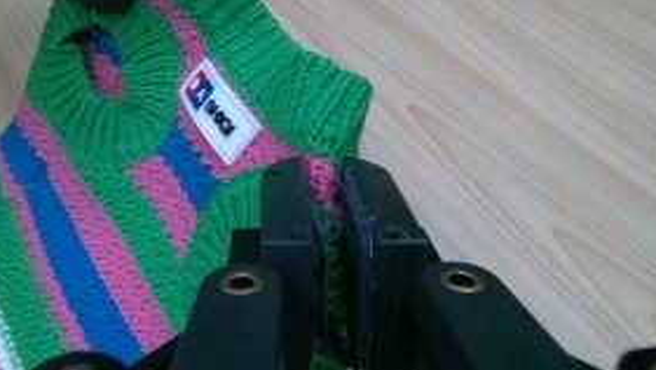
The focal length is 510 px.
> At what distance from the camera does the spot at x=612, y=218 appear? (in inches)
7.9 inches
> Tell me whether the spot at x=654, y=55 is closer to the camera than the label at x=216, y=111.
No
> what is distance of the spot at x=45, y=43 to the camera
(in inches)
6.9 inches
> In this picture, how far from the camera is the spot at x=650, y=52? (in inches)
10.0 inches
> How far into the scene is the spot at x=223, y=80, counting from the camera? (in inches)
6.0 inches
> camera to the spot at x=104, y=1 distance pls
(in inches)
6.1 inches
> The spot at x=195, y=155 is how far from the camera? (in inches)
6.3 inches
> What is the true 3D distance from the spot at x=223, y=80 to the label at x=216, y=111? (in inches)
0.4 inches
